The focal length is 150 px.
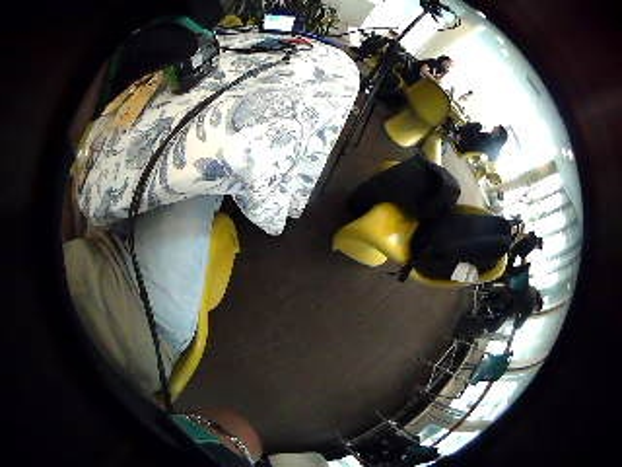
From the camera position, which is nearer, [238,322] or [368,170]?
[238,322]

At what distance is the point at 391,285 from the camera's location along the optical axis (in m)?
0.732

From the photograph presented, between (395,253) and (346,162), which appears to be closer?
(395,253)

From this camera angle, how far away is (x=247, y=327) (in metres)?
0.605

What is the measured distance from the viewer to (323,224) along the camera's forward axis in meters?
0.733

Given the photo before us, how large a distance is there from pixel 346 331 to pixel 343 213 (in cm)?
64.2

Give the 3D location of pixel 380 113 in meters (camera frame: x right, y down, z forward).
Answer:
(0.536, -0.927, 0.969)

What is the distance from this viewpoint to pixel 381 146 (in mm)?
896

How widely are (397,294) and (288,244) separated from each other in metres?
0.679

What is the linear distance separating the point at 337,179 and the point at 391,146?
0.546 m

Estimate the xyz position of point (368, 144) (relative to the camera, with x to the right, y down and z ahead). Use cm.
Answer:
(35.4, -53.8, 87.8)

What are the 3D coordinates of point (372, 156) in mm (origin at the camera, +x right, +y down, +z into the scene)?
(367, -444, 864)

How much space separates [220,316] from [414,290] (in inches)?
43.88

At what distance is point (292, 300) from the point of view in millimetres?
659

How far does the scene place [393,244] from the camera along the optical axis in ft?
1.458

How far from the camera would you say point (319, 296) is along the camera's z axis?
0.678 m

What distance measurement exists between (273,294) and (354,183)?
0.734m

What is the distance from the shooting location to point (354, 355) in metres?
0.649

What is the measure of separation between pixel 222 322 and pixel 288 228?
24.09 inches

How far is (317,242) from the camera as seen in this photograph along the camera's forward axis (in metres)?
0.717
